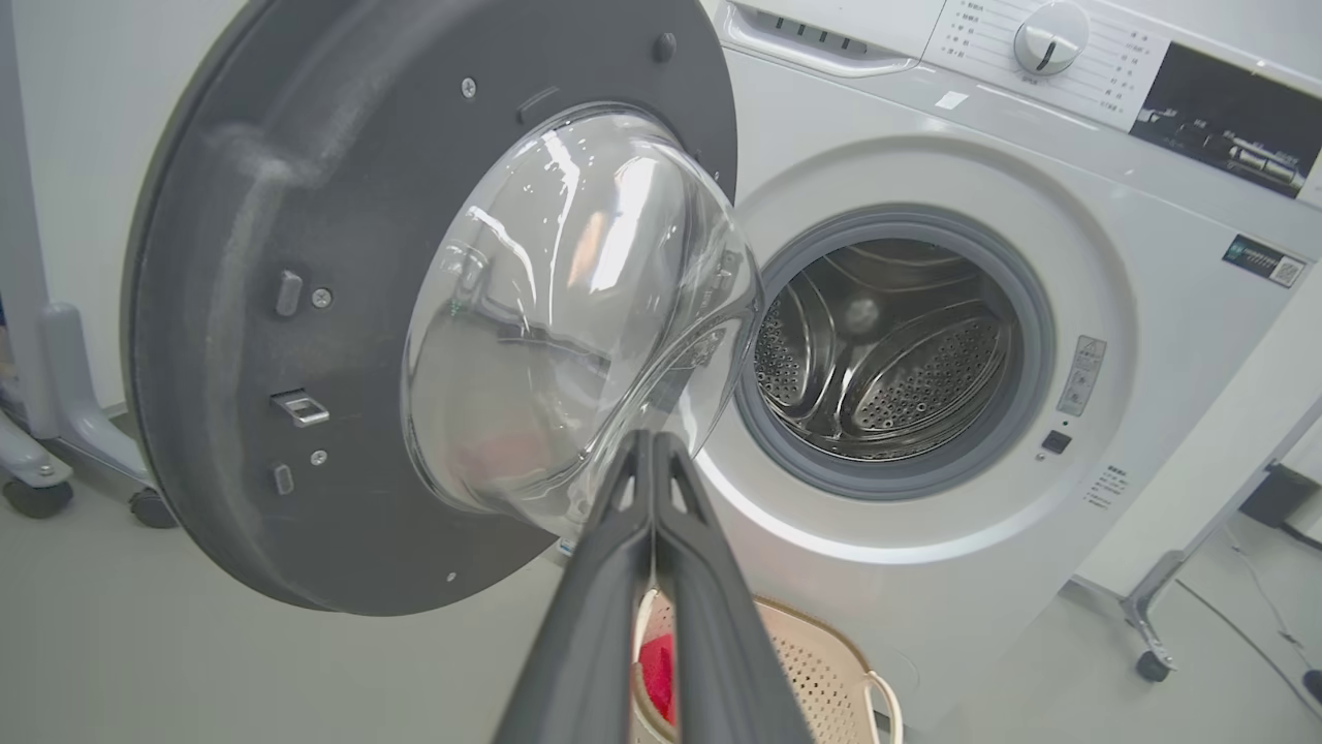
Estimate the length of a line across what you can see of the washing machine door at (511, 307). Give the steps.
True span ≈ 33.1 cm
Opposite edges: (125, 307), (756, 307)
Apparent span = 756 - 125 = 631 px
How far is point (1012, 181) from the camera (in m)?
0.443
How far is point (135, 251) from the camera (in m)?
0.147
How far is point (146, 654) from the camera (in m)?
0.457
